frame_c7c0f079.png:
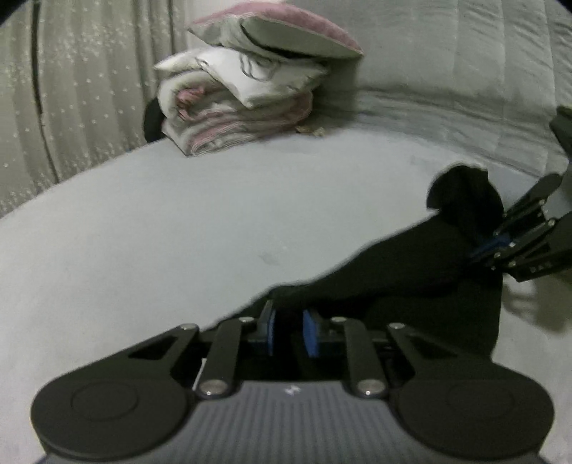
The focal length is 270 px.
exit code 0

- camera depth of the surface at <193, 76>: 695 mm
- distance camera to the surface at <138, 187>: 577 mm
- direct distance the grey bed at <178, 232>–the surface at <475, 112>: 733 mm
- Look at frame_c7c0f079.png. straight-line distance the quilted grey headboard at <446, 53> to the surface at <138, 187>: 896 mm
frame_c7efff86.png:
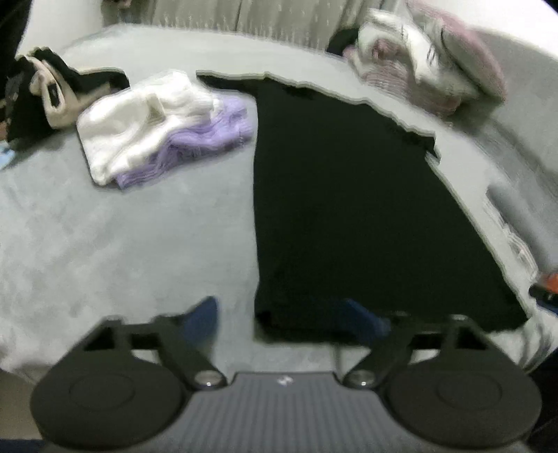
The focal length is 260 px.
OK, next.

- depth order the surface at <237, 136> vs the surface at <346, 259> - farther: the surface at <237, 136>
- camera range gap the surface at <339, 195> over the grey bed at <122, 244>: 116 mm
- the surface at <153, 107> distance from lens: 238 mm
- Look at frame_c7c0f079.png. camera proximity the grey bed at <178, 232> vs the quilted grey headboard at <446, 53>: the grey bed
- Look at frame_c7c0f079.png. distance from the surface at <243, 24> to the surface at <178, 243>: 643 mm
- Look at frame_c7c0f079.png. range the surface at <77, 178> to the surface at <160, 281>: 1034 mm
